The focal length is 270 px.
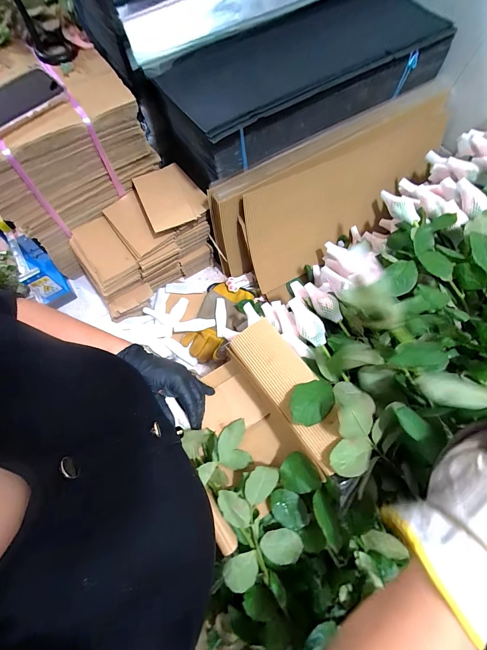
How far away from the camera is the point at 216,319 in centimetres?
59.8

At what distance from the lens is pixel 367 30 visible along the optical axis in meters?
0.65

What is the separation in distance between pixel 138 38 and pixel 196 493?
70.9 centimetres

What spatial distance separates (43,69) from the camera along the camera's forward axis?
410mm

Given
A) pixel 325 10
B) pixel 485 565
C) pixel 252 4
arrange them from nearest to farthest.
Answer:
pixel 485 565
pixel 252 4
pixel 325 10

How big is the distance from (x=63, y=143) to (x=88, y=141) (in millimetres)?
37

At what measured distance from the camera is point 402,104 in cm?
58.6

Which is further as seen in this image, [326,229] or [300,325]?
[326,229]

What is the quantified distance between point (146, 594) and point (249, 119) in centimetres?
54.5

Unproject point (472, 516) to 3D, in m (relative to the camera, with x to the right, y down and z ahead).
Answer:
(0.178, 0.150, 0.221)

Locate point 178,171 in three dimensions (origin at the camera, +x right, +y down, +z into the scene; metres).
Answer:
(-0.139, -0.322, 0.569)

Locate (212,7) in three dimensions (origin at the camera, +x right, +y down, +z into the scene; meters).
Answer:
(-0.056, -0.546, 0.469)

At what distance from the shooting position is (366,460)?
33.7cm

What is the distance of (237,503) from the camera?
0.34m

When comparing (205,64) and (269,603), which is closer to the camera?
(269,603)

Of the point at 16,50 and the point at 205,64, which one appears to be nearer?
the point at 16,50

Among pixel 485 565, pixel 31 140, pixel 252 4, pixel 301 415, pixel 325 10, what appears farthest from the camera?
pixel 325 10

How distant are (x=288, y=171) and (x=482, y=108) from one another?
0.47 m

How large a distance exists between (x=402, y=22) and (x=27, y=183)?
0.90 meters

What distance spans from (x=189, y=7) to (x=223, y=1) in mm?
81

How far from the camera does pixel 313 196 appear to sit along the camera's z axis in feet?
1.85

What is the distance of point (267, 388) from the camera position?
1.215 ft

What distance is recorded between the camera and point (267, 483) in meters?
0.37
